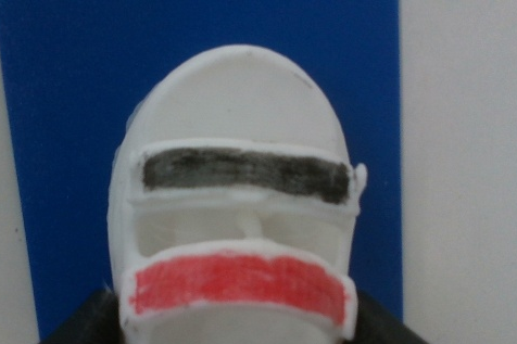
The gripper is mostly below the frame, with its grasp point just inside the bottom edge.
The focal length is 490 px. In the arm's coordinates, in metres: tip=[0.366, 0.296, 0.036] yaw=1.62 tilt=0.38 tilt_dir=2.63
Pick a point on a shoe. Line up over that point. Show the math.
Shoe: pixel (237, 229)
Where the gripper would land: (221, 330)
Gap right in the picture: about -0.004 m
Gap up in the picture: about 0.026 m
Picture right, in the arm's axes = (cos(yaw), sin(yaw)) = (cos(1.62), sin(1.62)) = (-0.049, 0.999)
Picture up, in the arm's axes = (-sin(yaw), cos(yaw)) = (-0.999, -0.049)
Move = gap right * picture right + gap up * picture up = -0.004 * (-0.049, 0.999) + 0.026 * (-0.999, -0.049) = (-0.026, -0.005) m
New position = tip + move = (0.366, 0.296) + (-0.026, -0.005) = (0.340, 0.291) m
Distance to move = sqrt((-0.026)^2 + (-0.005)^2) = 0.026 m
Lined up to begin with (within 0.02 m)? 0.026 >= 0.02, so no
